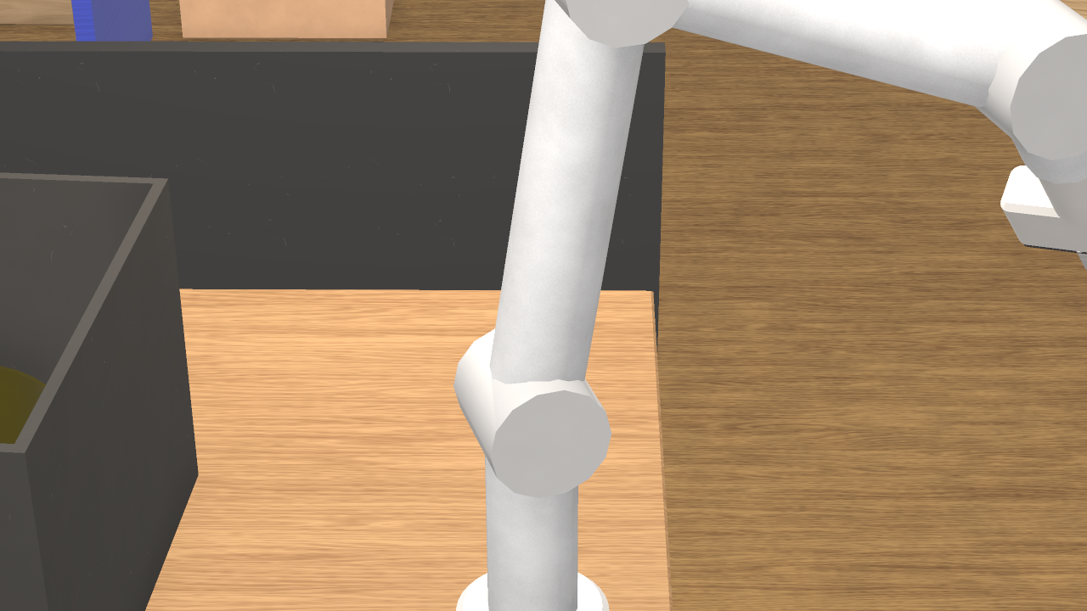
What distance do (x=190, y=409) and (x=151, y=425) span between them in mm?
98

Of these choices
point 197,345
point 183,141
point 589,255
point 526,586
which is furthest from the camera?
point 183,141

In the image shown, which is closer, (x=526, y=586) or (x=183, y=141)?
(x=526, y=586)

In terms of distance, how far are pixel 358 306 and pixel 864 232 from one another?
2.12m

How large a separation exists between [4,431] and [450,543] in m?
0.30

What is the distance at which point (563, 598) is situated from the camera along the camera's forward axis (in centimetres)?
122.3

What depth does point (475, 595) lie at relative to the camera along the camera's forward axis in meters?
1.26

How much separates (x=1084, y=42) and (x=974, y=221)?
264.7cm

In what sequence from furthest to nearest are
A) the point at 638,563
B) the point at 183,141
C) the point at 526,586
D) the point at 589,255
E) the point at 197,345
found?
1. the point at 183,141
2. the point at 197,345
3. the point at 638,563
4. the point at 526,586
5. the point at 589,255

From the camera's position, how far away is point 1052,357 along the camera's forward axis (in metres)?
3.27

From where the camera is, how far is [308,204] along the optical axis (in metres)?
1.74

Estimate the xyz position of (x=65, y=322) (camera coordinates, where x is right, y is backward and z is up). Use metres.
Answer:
(-0.304, -1.365, -0.011)

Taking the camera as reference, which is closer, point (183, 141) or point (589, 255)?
point (589, 255)

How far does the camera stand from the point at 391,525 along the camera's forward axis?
4.510ft

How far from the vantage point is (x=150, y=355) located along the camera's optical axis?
1.29m

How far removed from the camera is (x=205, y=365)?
1544 millimetres

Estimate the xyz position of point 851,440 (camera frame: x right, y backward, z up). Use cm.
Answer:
(44.0, -307.1, -19.4)

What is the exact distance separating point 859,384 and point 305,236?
1.60 m

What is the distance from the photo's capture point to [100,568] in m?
1.20

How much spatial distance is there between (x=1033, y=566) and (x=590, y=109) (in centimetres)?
190.2

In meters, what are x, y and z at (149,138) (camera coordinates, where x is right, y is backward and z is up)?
(-0.315, -1.712, 0.133)

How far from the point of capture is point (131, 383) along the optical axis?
4.094 ft
